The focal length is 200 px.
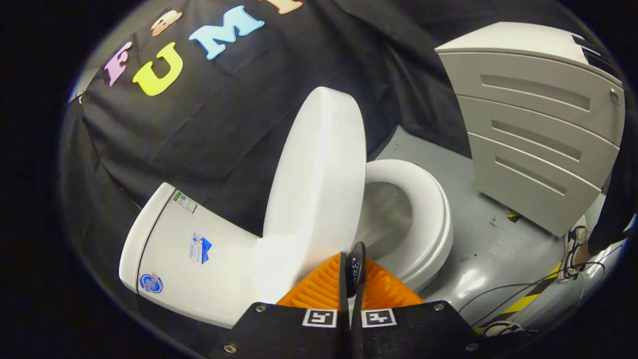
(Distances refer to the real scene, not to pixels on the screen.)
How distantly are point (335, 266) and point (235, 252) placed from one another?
347 millimetres

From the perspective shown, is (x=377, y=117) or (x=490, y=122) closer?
(x=490, y=122)

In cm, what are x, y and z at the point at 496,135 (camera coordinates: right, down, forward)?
(36.9, -10.7, 29.0)

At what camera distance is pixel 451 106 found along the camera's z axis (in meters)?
0.811

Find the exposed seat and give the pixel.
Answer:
[430, 220]

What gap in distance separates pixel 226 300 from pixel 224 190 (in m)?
0.825

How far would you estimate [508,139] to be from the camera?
26.3cm

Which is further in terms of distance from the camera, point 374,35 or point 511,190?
point 374,35

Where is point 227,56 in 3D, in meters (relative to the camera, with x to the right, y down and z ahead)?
(-0.504, -0.691, 0.750)

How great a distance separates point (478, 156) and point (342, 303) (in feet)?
1.750

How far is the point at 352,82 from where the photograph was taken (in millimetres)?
957

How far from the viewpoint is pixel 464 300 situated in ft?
1.177

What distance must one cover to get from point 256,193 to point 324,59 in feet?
2.912

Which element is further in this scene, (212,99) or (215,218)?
(212,99)

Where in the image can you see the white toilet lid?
[318, 171]

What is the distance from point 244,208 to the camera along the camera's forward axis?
1067 mm

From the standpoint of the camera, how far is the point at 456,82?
0.942 ft

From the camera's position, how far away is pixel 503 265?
350 mm

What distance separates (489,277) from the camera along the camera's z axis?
14.07 inches
